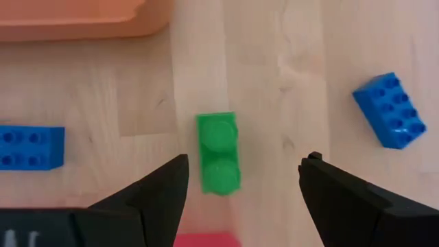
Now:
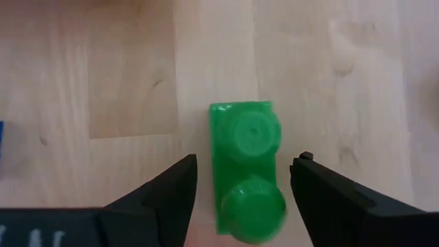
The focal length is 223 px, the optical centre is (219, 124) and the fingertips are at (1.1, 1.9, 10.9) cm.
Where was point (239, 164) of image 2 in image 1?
[214, 151]
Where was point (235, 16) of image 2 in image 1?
[213, 52]
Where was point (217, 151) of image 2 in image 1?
[201, 144]
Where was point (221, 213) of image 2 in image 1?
[204, 179]
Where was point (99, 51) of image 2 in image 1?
[123, 80]
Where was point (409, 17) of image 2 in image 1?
[332, 50]
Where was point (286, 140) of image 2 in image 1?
[247, 136]
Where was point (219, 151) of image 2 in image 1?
[202, 144]
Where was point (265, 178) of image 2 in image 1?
[229, 160]
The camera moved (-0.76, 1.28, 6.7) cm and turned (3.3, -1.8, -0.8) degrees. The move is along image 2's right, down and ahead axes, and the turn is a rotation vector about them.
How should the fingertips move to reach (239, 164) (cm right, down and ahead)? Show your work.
Match in image 1: (214, 151)
Lens distortion: small
Corrected for the turn = (214, 151) rotated by (-3.3, 1.8, 0.8) degrees = (221, 164)
Shift in x = 221 - 239 = -18 px
Pixels from centre = 221 - 219 = 2 px
Depth = (focal length * move right - pixels from centre * move ahead) / shift = (223 * (-0.76) - 2 * 6.7) / (-18) = (-169.48 - 13.4) / (-18) = -182.88 / (-18) = 10.2 cm
Right of the camera = (x - centre x) * depth / focal length = (239 - 219) * 10.2 / 223 = 0.9 cm
Down from the camera = (y - centre y) * depth / focal length = (164 - 124) * 10.2 / 223 = 1.8 cm
Offset = (right, down, depth) - fingertips = (0.9, 1.8, 10.2) - (1.1, 1.9, 10.9) = (-0.2, -0.1, -0.7) cm
Between the fingers? yes
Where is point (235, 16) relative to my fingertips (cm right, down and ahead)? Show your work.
Match in image 1: (213, 52)
Lens distortion: small
Corrected for the turn = (213, 52) rotated by (-3.3, 1.8, 0.8) degrees = (221, 66)
Shift in y = 66 - 16 = 50 px
Pixels from centre = 66 - 124 = -58 px
Depth = (focal length * move down - pixels from centre * move ahead) / shift = (223 * 1.28 - (-58) * 6.7) / 50 = (285.44 - (-388.6)) / 50 = 674.04 / 50 = 13.5 cm
Right of the camera = (x - centre x) * depth / focal length = (235 - 219) * 13.5 / 223 = 1.0 cm
Down from the camera = (y - centre y) * depth / focal length = (16 - 124) * 13.5 / 223 = -6.5 cm
Offset = (right, down, depth) - fingertips = (1.0, -6.5, 13.5) - (1.1, 1.9, 10.9) = (-0.1, -8.4, 2.6) cm
Between the fingers? no
